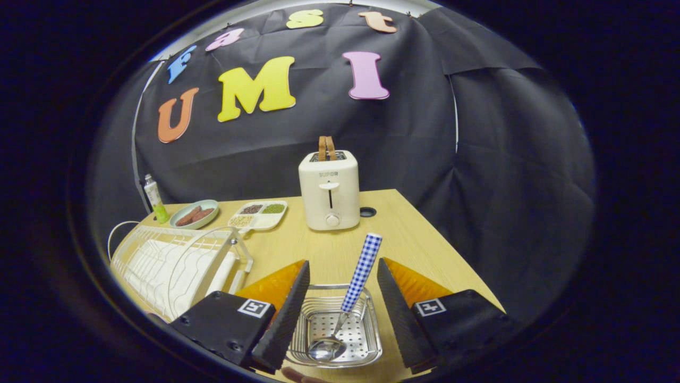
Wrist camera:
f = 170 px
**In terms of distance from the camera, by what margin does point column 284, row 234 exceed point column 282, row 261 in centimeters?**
~8.3 centimetres

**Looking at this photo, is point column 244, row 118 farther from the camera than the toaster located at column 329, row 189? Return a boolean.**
True

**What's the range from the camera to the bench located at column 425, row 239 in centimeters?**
~32.5 centimetres

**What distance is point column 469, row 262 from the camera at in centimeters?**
~59.2 centimetres

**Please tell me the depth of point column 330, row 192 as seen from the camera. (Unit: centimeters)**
~32.7 centimetres

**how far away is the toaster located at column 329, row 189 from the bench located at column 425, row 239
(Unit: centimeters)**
~23.3 centimetres

